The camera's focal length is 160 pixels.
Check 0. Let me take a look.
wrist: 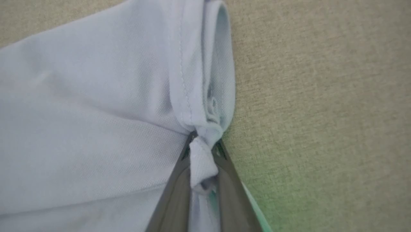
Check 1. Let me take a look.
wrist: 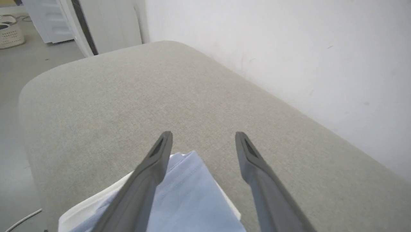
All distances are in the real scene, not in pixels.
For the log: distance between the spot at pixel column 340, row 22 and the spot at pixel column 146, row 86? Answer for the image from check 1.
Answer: 46 centimetres
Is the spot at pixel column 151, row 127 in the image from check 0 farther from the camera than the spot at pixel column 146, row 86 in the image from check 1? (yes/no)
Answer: no
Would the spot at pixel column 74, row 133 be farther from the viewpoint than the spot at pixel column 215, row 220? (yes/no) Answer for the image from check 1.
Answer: yes
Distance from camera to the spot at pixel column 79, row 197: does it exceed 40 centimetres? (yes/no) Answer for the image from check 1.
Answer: no
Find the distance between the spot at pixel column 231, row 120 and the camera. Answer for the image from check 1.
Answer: 31 centimetres
